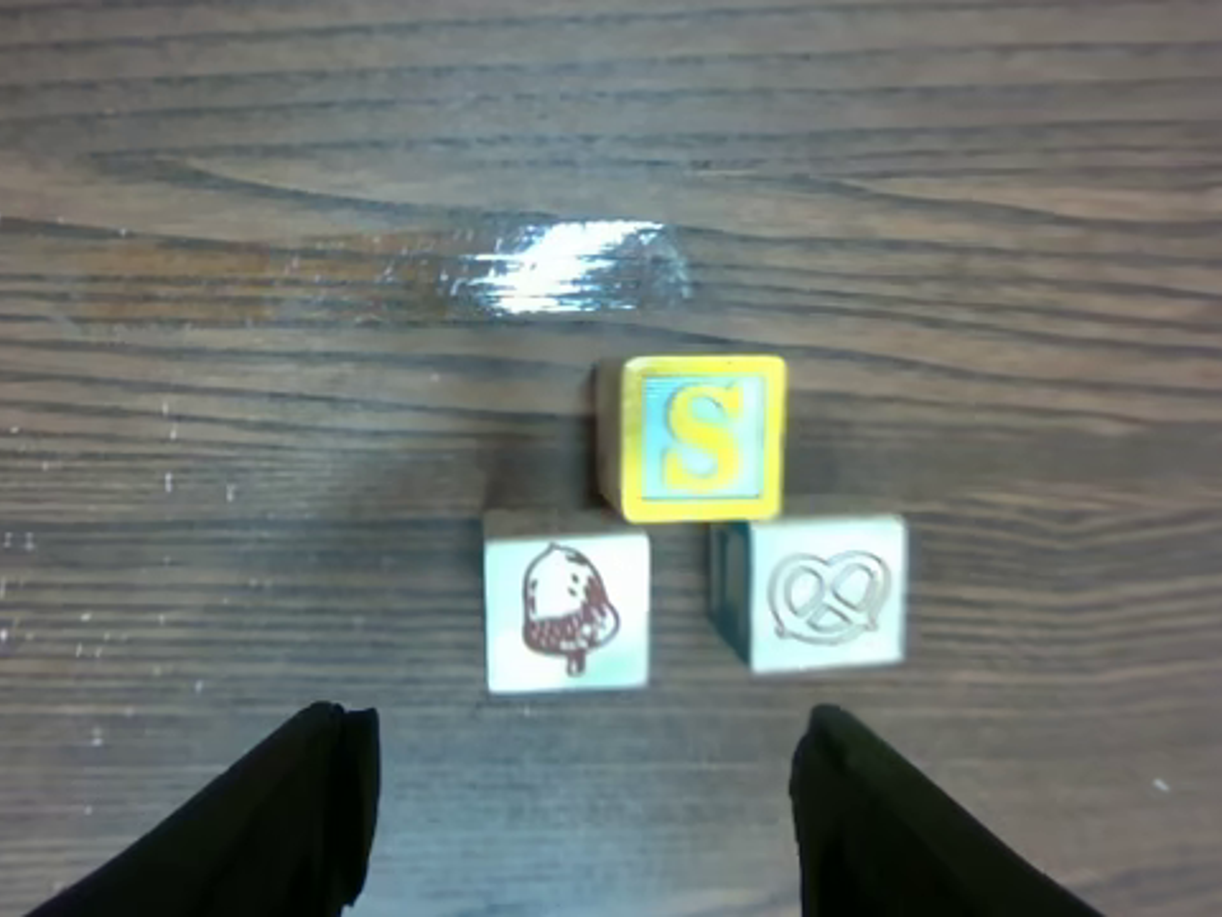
### If the camera rolled a half turn around its lens axis, which side of the image would the white pretzel cube @ [805, 582] be on, left or right?
Left

### Suppose a fan blew on the white pretzel cube @ [805, 582] from the side that faces the centre of the picture. Which way would it get pushed, left or right?
Right

### Taking the top-left corner as the origin, which would have the minimum y pixel coordinate, the picture cube @ [688, 408] or the white pretzel cube @ [805, 582]?
The picture cube

